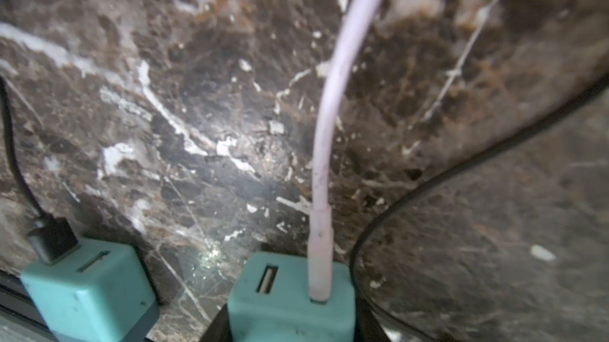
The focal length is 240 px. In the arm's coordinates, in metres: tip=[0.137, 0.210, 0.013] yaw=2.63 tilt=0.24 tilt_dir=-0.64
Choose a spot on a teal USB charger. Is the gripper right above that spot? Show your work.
Teal USB charger: at (292, 335)
Where the gripper would land: (295, 313)
Offset right in the image ~ 0.003 m
Offset up in the image ~ 0.015 m (as if seen from straight overhead; perspective puts the point's pixel below the landing spot)
Image right, in the arm's axes = (cos(yaw), sin(yaw)) = (cos(2.63), sin(2.63)) = (-0.872, 0.490)
Image up, in the arm's axes = (-sin(yaw), cos(yaw)) = (-0.490, -0.872)
Move = offset right * image right + offset up * image up = 0.003 * (-0.872, 0.490) + 0.015 * (-0.490, -0.872) = (-0.010, -0.012) m
Goal = tip + move = (0.137, 0.210) + (-0.010, -0.012) = (0.127, 0.198) m
Length of the move = sqrt((-0.010)**2 + (-0.012)**2) = 0.016 m
Lined up (within 0.02 m)? 0.016 < 0.02, so yes
